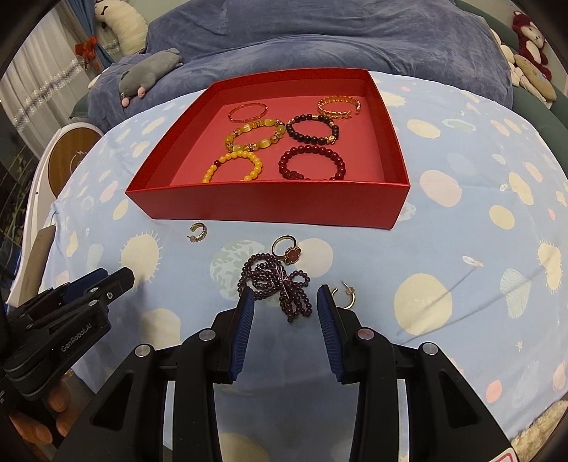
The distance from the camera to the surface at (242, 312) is 0.097 m.
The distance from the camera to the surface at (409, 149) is 0.199 m.
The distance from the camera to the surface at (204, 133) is 0.277 m.
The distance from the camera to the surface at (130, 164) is 0.294 m.
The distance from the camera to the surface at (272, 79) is 0.267 m.
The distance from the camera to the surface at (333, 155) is 0.200 m.
